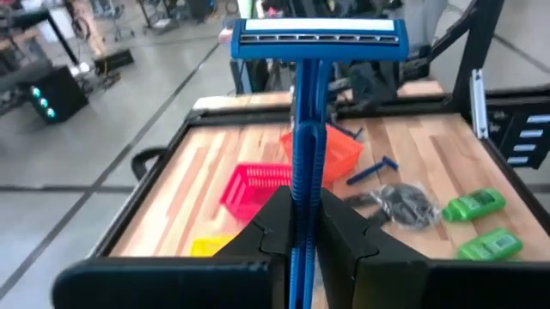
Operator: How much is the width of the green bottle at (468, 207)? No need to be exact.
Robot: I'd say 4 centimeters.
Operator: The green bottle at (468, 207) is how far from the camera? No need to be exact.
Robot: That's 45 centimeters.
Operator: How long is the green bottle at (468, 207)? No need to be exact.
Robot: It measures roughly 10 centimeters.
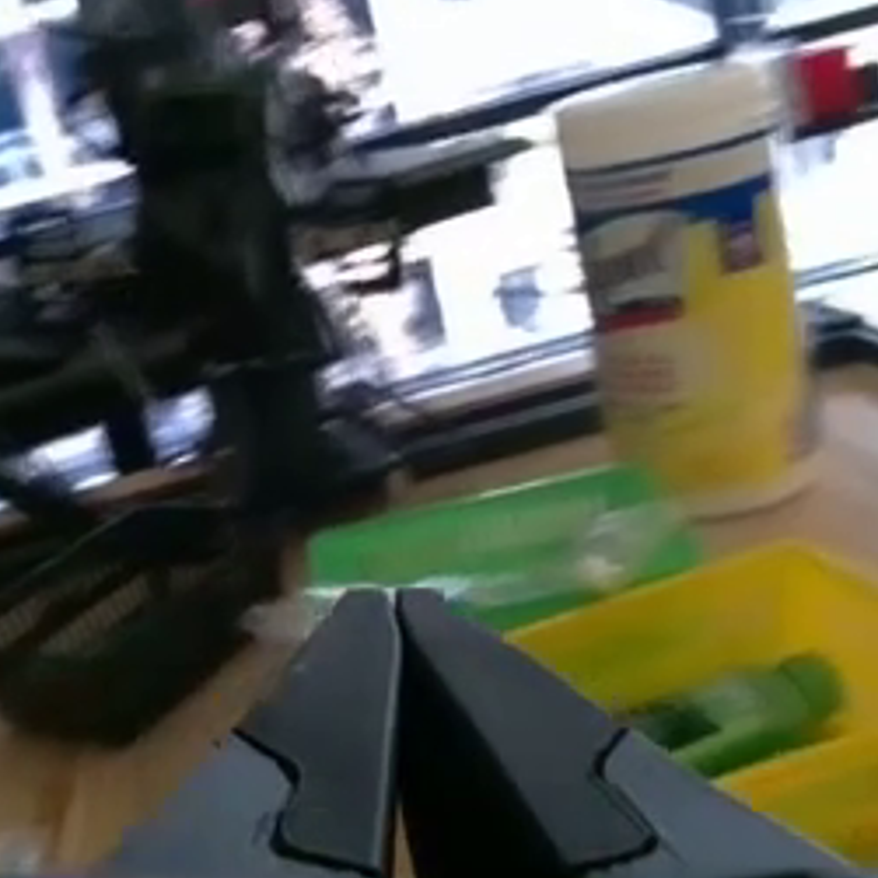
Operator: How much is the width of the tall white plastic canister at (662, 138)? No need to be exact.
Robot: I'd say 9 centimeters.
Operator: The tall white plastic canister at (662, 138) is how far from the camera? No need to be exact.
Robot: That's 52 centimeters.
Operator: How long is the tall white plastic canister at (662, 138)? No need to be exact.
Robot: It measures roughly 21 centimeters.
